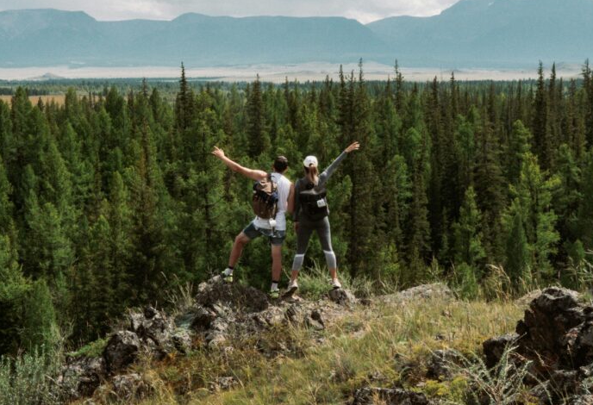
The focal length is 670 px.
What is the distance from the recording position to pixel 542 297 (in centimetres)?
726

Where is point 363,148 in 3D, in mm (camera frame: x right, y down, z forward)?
(6921, -5598, 69624)

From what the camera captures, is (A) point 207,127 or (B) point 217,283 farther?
(A) point 207,127

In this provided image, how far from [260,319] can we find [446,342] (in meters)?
3.76

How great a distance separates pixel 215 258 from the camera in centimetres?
4592

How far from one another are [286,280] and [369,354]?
2355 centimetres

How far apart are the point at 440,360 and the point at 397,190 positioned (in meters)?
71.9

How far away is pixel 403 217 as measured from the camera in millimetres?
79797

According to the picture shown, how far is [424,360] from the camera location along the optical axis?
7.81 metres

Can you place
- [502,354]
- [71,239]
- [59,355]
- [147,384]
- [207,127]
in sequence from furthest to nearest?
[71,239] > [207,127] > [59,355] > [147,384] > [502,354]

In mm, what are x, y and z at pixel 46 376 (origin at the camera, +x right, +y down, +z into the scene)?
(-3869, 2693, 10239)

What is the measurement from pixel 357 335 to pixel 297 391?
2086 millimetres

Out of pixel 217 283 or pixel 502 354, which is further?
pixel 217 283

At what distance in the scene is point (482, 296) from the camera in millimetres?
11906

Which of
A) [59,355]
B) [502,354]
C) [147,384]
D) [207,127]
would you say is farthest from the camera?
[207,127]

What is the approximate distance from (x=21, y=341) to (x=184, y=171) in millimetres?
23358

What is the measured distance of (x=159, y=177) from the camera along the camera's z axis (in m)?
71.3

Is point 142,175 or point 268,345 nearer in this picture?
point 268,345

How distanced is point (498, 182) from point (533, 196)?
36.5 ft

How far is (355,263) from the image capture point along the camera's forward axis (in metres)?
57.4

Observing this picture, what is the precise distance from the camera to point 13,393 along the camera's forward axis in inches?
378

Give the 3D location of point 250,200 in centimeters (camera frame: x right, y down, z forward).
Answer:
(-340, -16, 4904)

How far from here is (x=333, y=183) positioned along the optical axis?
174ft
